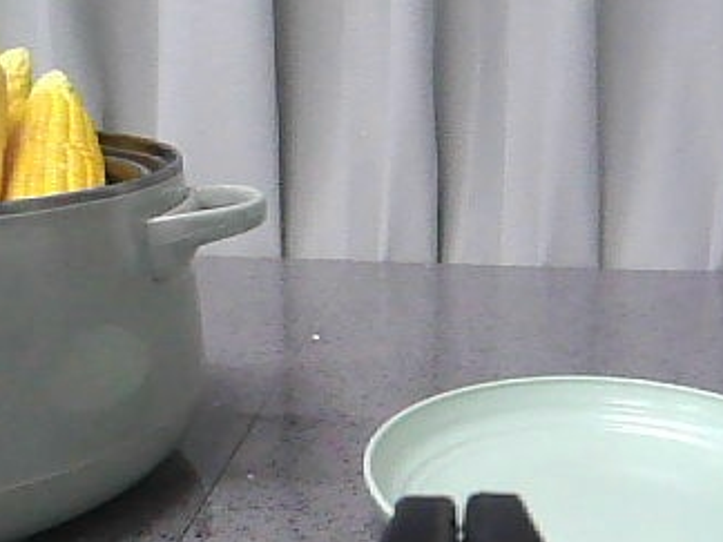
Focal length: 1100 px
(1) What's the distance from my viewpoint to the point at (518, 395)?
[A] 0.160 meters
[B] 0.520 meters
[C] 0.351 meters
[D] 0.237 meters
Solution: [B] 0.520 meters
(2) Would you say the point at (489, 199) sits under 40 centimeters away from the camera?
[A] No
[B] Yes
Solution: [A] No
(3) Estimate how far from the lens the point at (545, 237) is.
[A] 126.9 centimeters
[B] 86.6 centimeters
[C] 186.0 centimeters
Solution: [B] 86.6 centimeters
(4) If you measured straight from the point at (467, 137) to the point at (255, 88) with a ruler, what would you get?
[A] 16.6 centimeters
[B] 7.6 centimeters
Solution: [A] 16.6 centimeters
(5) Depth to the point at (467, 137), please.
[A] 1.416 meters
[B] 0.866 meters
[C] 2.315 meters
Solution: [B] 0.866 meters
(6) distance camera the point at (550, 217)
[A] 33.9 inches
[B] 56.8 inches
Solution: [A] 33.9 inches
